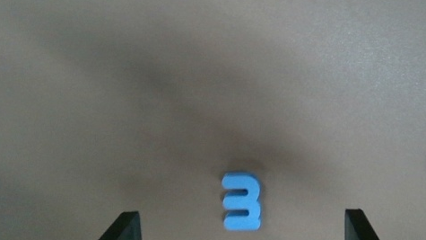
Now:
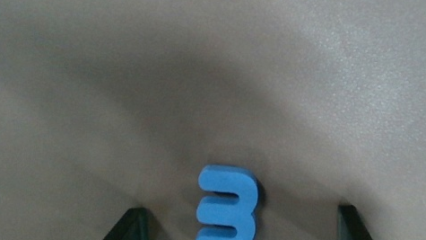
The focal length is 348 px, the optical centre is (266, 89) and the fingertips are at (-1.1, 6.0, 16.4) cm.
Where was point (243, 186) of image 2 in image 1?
[250, 184]
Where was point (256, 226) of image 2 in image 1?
[261, 207]
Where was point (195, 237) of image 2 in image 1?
[223, 218]
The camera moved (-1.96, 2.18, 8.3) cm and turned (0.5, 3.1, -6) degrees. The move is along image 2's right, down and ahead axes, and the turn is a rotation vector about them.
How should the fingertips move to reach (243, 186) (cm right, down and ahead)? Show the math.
Match in image 1: (250, 184)
Lens distortion: small
Corrected for the turn = (250, 184) rotated by (-0.5, -3.1, 6) degrees = (221, 185)
Disparity in x = 221 - 243 = -22 px
Pixels from centre = 221 - 266 = -45 px
Depth = (focal length * move right - pixels from centre * move ahead) / disparity = (348 * (-1.96) - (-45) * 8.3) / (-22) = (-682.08 - (-373.5)) / (-22) = -308.58 / (-22) = 14.0 cm
Right of the camera = (x - centre x) * depth / focal length = (243 - 266) * 14.0 / 348 = -0.9 cm
Down from the camera = (y - centre y) * depth / focal length = (186 - 89) * 14.0 / 348 = 3.9 cm
Offset = (right, down, depth) - fingertips = (-0.9, 3.9, 14.0) - (-1.1, 6.0, 16.4) = (0.2, -2.1, -2.4) cm
Would closing now pinch that exact spot? no
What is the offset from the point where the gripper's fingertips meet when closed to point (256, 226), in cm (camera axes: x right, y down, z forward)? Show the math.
Match in image 1: (261, 207)
Lens distortion: small
Corrected for the turn = (261, 207) rotated by (-0.5, -3.1, 6) degrees = (230, 209)
Disparity in x = 230 - 256 = -26 px
Pixels from centre = 230 - 266 = -36 px
Depth = (focal length * move right - pixels from centre * move ahead) / disparity = (348 * (-1.96) - (-36) * 8.3) / (-26) = (-682.08 - (-298.8)) / (-26) = -383.28 / (-26) = 14.7 cm
Right of the camera = (x - centre x) * depth / focal length = (256 - 266) * 14.7 / 348 = -0.4 cm
Down from the camera = (y - centre y) * depth / focal length = (226 - 89) * 14.7 / 348 = 5.8 cm
Offset = (right, down, depth) - fingertips = (-0.4, 5.8, 14.7) - (-1.1, 6.0, 16.4) = (0.7, -0.2, -1.7) cm
Would closing now pinch that exact spot? yes
